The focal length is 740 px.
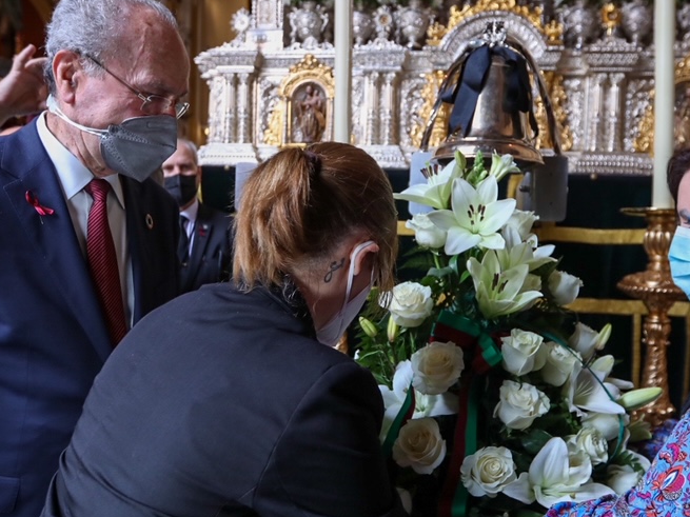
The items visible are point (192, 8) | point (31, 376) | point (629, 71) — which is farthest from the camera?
point (192, 8)

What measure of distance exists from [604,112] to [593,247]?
137 cm

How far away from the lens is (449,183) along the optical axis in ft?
3.79

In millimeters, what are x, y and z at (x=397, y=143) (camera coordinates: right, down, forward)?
(320, -685, 4408)

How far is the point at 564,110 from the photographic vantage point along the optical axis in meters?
4.23

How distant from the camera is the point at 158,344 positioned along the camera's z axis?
105 centimetres

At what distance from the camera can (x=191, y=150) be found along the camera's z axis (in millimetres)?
3476

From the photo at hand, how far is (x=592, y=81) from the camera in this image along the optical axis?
13.6ft

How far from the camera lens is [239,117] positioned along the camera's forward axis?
4434 millimetres

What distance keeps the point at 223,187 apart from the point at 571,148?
201 cm

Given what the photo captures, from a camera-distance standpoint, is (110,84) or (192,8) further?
(192,8)

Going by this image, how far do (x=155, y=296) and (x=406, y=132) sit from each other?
119 inches

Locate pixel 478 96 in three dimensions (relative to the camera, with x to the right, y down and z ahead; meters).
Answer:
(0.32, -0.38, 1.73)

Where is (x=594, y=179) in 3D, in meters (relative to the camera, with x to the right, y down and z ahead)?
(1.18, -0.37, 3.41)

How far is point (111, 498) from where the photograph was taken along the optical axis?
103 cm

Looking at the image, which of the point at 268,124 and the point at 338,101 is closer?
the point at 338,101

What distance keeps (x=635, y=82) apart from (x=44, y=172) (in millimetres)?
3678

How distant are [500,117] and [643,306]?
63.3 inches

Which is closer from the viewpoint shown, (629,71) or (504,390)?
(504,390)

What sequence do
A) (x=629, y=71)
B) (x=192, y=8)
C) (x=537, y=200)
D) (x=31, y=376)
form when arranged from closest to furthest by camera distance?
1. (x=31, y=376)
2. (x=537, y=200)
3. (x=629, y=71)
4. (x=192, y=8)

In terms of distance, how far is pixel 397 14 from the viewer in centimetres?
458

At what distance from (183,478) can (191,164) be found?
260cm

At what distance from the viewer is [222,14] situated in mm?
13143
